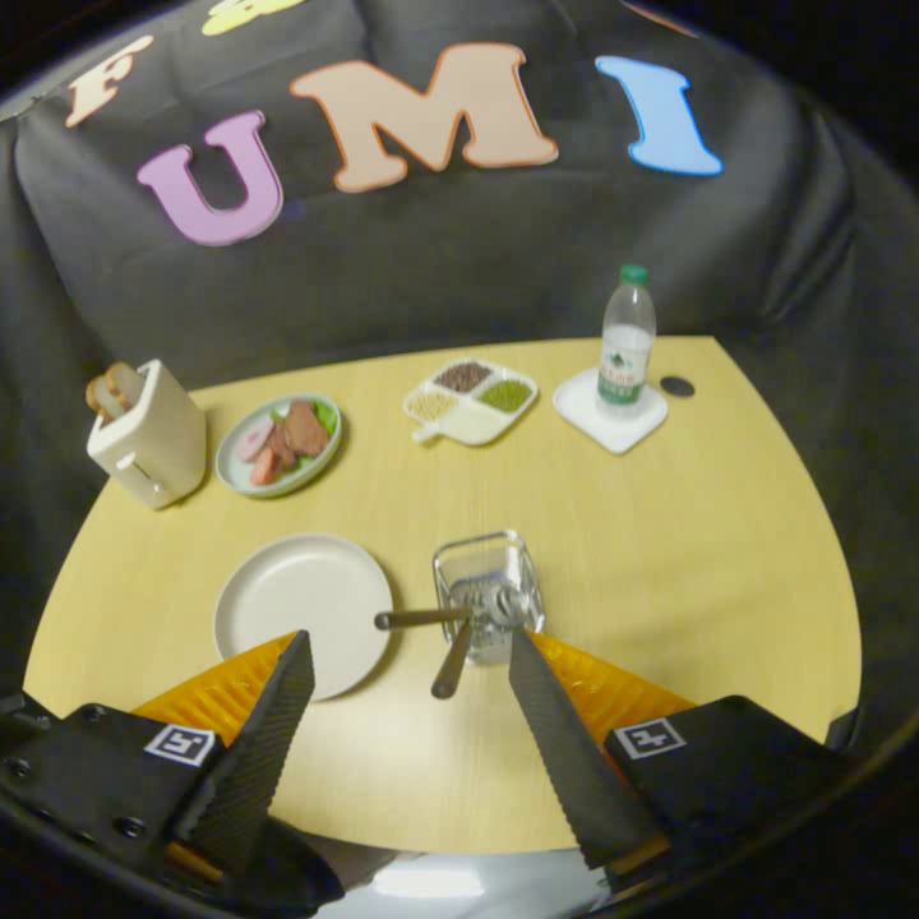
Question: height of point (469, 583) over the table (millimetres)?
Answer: 32 mm

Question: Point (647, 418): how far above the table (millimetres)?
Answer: 16 mm

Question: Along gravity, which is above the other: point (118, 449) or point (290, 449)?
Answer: point (118, 449)

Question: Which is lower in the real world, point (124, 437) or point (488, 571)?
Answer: point (488, 571)

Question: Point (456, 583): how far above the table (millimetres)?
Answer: 44 mm

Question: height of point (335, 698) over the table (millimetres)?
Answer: 0 mm

